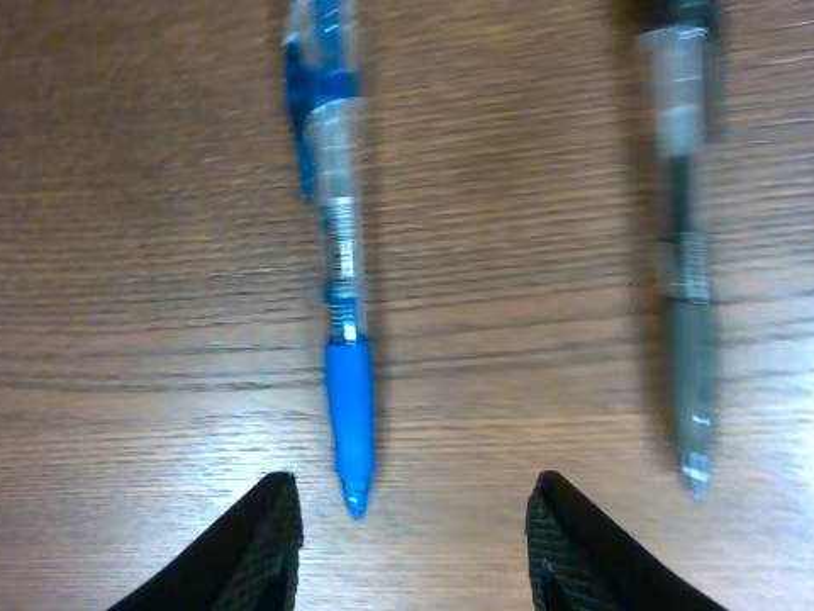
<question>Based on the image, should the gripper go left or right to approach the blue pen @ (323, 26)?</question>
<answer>left</answer>
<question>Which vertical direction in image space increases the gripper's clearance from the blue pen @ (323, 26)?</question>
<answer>down</answer>
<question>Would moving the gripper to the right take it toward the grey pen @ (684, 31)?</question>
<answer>yes</answer>
